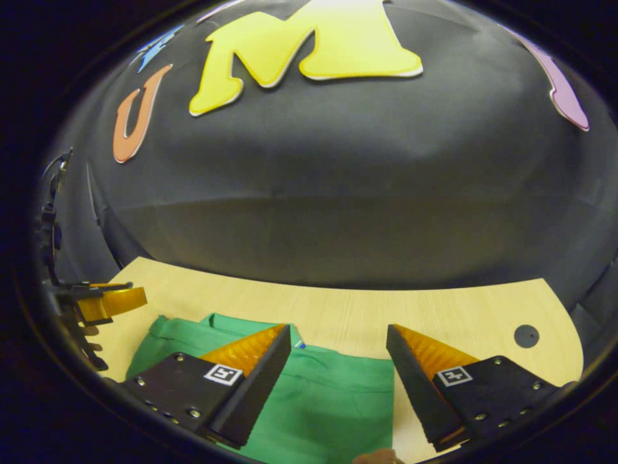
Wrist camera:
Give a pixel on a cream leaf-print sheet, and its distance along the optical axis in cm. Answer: I can't find the cream leaf-print sheet in this picture.
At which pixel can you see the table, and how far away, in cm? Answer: (441, 316), 22.7cm
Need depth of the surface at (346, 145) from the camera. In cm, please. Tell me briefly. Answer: 21.0cm.
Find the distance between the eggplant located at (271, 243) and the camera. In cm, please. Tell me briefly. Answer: There isn't an eggplant in this view.
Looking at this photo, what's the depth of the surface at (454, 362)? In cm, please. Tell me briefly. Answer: 6.4cm or so.
